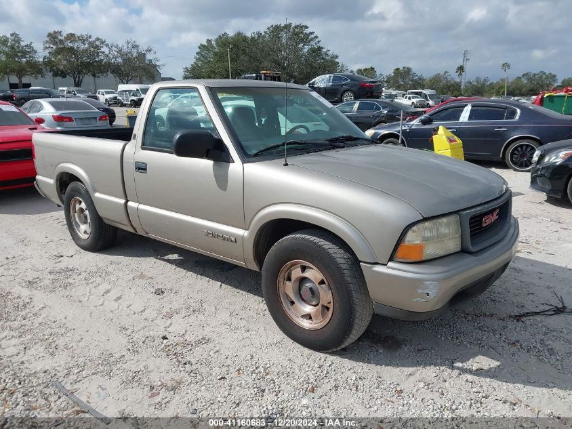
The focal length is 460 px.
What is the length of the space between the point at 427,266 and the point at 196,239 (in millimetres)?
1920

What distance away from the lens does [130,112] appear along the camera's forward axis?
1044 cm

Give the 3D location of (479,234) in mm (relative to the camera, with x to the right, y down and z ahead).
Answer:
(1276, 134, 3026)

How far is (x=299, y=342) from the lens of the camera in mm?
3191

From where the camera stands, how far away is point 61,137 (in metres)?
5.13

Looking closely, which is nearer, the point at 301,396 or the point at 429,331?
the point at 301,396

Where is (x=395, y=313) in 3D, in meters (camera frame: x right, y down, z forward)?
(0.66, 0.59, 2.76)

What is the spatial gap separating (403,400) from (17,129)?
7886 mm

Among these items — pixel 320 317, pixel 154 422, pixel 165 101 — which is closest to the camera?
pixel 154 422

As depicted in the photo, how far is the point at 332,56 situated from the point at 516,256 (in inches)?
2075

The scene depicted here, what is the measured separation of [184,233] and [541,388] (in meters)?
2.78

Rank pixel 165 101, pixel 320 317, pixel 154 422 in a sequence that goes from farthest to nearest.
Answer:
pixel 165 101, pixel 320 317, pixel 154 422

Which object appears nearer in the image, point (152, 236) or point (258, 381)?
point (258, 381)

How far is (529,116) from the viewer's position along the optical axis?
9.46m

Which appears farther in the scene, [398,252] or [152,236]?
[152,236]

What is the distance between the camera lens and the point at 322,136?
392cm

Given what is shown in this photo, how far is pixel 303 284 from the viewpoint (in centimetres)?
315

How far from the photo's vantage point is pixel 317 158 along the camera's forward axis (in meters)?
3.45

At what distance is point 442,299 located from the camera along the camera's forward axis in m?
2.68

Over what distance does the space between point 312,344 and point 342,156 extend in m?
1.42

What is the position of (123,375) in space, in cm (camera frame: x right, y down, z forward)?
(-105, 103, 296)

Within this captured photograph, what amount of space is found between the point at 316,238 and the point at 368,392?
981 millimetres

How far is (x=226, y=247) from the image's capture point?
356cm
